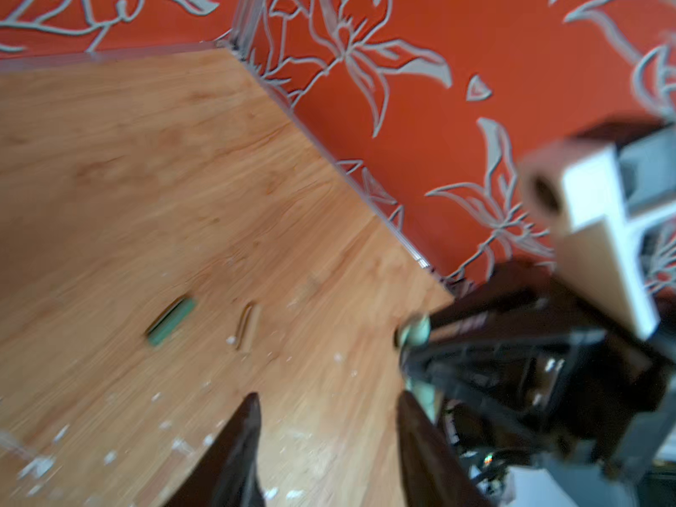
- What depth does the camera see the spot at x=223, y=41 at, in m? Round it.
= 0.58
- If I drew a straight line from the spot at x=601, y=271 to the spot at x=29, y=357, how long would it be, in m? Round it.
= 0.41
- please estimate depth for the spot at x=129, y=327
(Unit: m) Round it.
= 0.29
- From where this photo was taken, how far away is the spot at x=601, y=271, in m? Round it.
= 0.14
